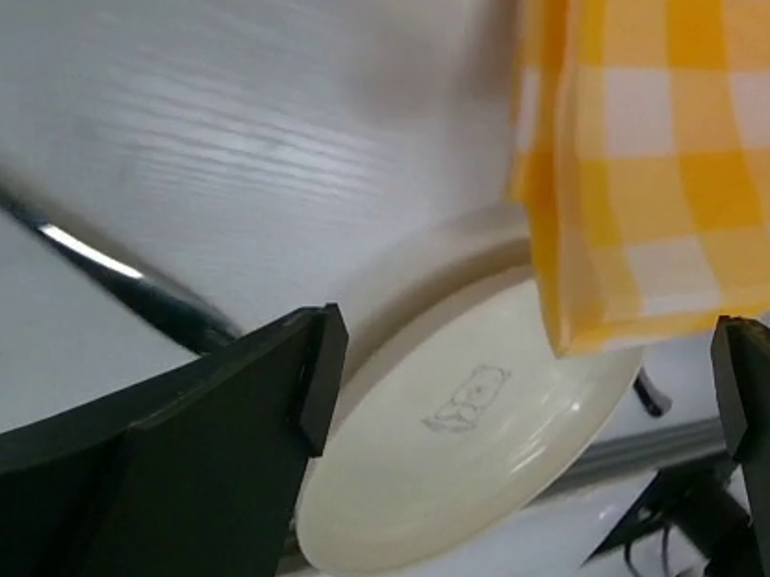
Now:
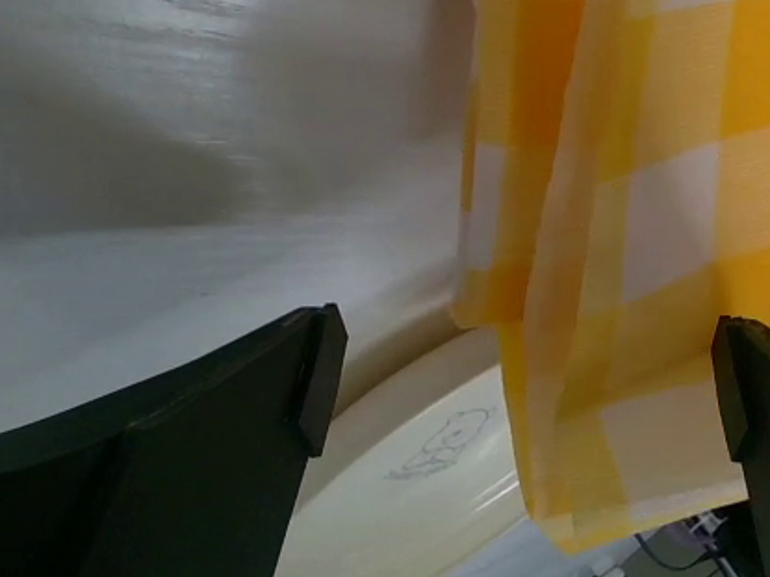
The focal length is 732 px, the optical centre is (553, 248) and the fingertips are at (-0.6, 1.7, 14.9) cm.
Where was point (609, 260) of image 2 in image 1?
[595, 139]
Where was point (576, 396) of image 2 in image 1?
[591, 233]
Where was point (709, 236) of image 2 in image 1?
[670, 136]
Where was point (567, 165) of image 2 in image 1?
[567, 78]
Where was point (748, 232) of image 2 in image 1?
[699, 138]
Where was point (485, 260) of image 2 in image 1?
[526, 146]
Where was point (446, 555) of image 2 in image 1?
[466, 520]
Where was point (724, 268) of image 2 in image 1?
[685, 158]
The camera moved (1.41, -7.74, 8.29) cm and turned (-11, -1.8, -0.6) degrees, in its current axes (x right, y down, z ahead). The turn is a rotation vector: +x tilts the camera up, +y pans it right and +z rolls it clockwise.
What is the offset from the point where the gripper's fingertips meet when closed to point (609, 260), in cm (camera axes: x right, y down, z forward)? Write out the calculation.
Same point in image 1: (595, 139)
Lens distortion: small
Corrected for the turn = (595, 139) rotated by (11, 1.8, 0.6) degrees = (623, -11)
Shift in y = -11 - 260 = -271 px
Pixels from centre = -11 - 248 = -259 px
Depth = (focal length * move down - pixels from centre * move ahead) / shift = (732 * (-7.74) - (-259) * 8.29) / (-271) = (-5665.68 - (-2147.11)) / (-271) = -3518.57 / (-271) = 13.0 cm
Right of the camera = (x - centre x) * depth / focal length = (609 - 553) * 13.0 / 732 = 1.0 cm
Down from the camera = (y - centre y) * depth / focal length = (260 - 248) * 13.0 / 732 = 0.2 cm
From the fingertips = (right, down, depth) - fingertips = (1.0, 0.2, 13.0) - (-0.6, 1.7, 14.9) = (1.6, -1.5, -1.9) cm
Between the fingers? no
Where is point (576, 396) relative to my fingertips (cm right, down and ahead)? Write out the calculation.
Same point in image 1: (591, 233)
Lens distortion: small
Corrected for the turn = (591, 233) rotated by (11, 1.8, 0.6) degrees = (616, 90)
Shift in y = 90 - 396 = -306 px
Pixels from centre = 90 - 248 = -158 px
Depth = (focal length * move down - pixels from centre * move ahead) / shift = (732 * (-7.74) - (-158) * 8.29) / (-306) = (-5665.68 - (-1309.82)) / (-306) = -4355.86 / (-306) = 14.2 cm
Right of the camera = (x - centre x) * depth / focal length = (576 - 553) * 14.2 / 732 = 0.4 cm
Down from the camera = (y - centre y) * depth / focal length = (396 - 248) * 14.2 / 732 = 2.9 cm
From the fingertips = (right, down, depth) - fingertips = (0.4, 2.9, 14.2) - (-0.6, 1.7, 14.9) = (1.0, 1.2, -0.7) cm
Between the fingers? yes
